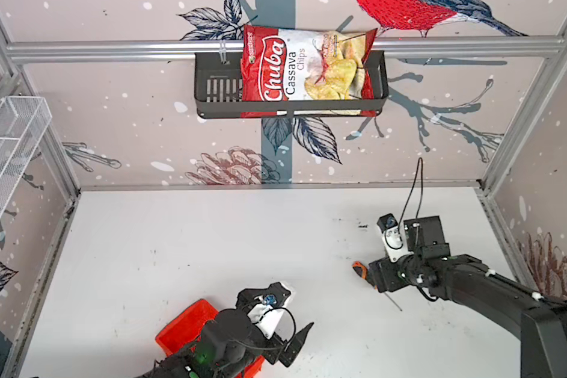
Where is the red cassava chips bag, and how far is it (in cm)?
(279, 64), 89.3 cm
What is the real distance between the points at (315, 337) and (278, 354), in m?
0.258
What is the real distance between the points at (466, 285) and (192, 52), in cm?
69.6
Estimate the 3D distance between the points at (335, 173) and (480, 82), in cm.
41.7
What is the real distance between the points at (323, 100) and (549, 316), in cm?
57.2
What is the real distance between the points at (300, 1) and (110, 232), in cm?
71.7
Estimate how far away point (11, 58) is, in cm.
93.8
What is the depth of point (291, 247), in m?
1.091
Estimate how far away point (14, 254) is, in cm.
100.3
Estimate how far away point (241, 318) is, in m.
0.639
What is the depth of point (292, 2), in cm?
91.0
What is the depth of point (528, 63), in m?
0.997
